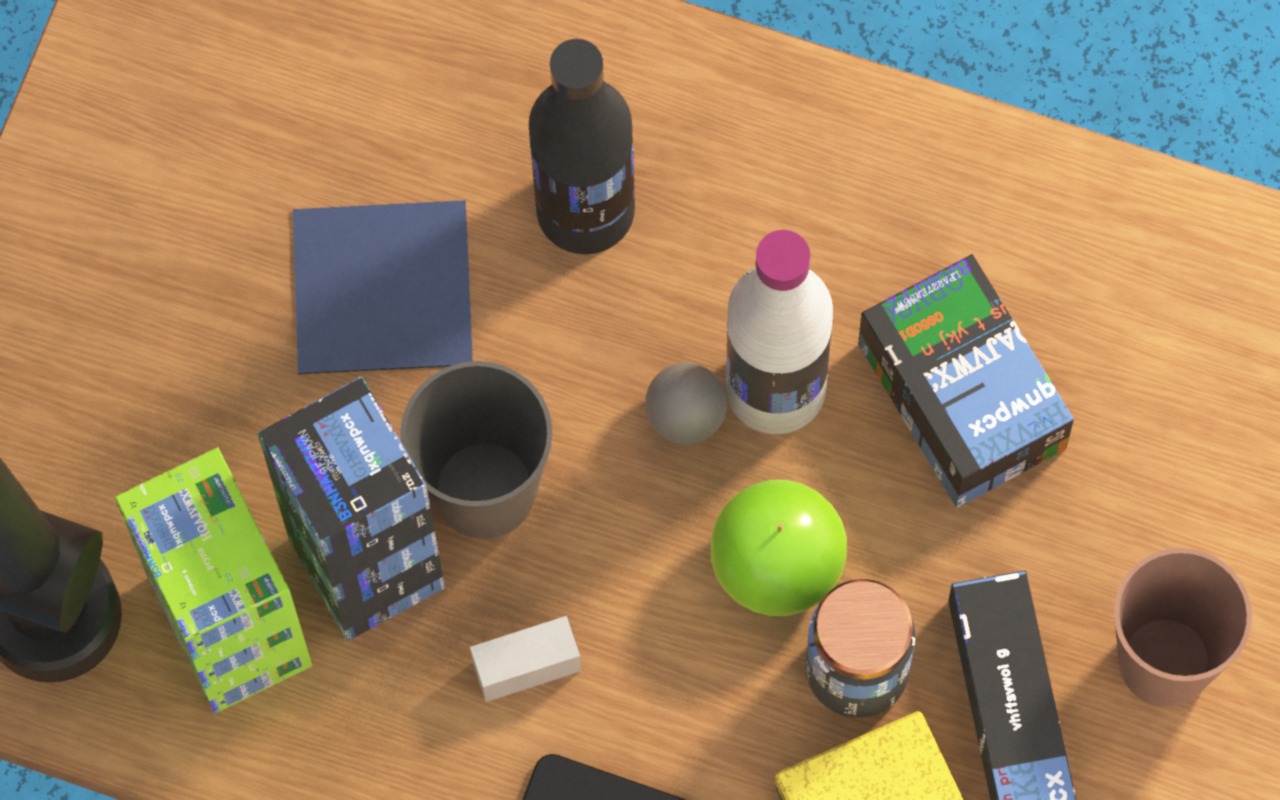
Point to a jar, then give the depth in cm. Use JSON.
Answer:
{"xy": [860, 648], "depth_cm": 263.6}

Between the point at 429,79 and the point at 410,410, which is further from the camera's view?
the point at 429,79

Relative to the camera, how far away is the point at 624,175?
2725 mm

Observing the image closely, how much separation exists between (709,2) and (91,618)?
50.59 inches

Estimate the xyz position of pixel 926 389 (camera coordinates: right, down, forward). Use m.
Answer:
(0.167, -0.006, 2.723)

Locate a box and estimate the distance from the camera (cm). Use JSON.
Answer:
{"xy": [964, 380], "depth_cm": 272.5}

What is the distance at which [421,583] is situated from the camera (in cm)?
271.6

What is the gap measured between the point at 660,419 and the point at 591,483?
62 mm

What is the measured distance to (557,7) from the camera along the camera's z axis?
2.87 meters

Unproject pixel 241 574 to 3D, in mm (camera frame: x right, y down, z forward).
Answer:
(-221, 97, 2582)

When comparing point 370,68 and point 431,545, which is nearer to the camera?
point 431,545

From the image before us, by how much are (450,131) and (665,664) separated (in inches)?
14.17

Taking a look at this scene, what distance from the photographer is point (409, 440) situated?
2.68 m

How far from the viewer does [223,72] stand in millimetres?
2854

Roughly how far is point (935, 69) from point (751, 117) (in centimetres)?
101.1

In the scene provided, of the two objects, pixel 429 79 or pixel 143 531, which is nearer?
pixel 143 531

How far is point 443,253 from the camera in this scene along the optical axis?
281.3 cm

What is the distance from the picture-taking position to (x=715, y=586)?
275.0cm

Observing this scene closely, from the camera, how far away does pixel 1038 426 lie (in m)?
2.71
